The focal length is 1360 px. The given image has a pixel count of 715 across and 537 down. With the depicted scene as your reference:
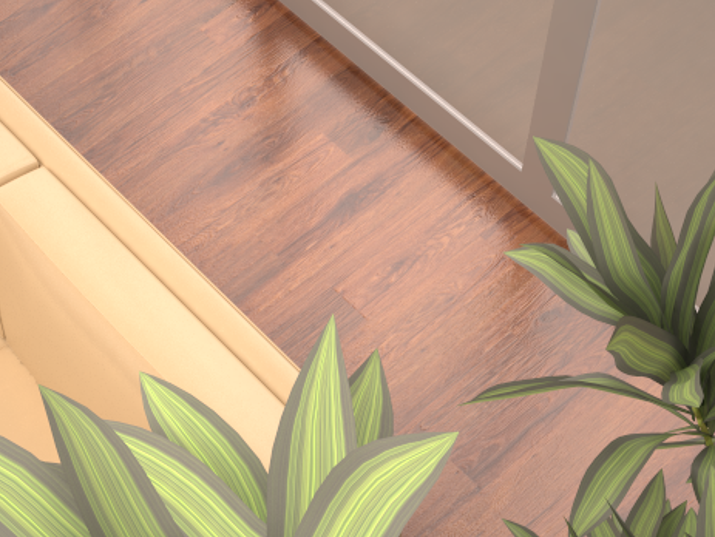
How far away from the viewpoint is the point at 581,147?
3.16m

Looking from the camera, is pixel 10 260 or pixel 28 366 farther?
pixel 28 366

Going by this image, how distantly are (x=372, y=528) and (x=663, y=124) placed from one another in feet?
7.18

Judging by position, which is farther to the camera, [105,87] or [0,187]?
[105,87]

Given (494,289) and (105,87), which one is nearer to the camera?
(494,289)

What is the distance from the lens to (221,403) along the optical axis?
2.22 meters

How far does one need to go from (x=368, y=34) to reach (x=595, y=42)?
2.71ft

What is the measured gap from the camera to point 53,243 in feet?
7.87

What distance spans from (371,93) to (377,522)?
292 centimetres

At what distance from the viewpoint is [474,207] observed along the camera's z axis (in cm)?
349

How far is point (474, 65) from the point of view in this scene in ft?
10.8

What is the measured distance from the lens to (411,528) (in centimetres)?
299

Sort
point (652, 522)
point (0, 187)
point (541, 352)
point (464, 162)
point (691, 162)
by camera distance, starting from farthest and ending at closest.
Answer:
point (464, 162) > point (541, 352) > point (691, 162) > point (0, 187) > point (652, 522)

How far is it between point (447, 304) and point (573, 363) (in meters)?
0.33

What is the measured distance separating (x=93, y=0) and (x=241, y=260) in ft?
3.19

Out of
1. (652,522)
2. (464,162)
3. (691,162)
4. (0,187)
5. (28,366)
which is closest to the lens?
(652,522)

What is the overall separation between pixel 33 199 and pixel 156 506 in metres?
1.61

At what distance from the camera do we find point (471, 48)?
3273mm

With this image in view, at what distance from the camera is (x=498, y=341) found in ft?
10.7

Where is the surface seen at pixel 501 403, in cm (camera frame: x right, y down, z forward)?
(33, 31, 317)

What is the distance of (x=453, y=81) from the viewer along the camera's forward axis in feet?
11.2

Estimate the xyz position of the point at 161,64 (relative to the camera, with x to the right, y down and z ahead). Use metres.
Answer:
(-0.53, -0.54, 3.75)

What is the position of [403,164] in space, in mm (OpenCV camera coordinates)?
(114, -259, 3561)
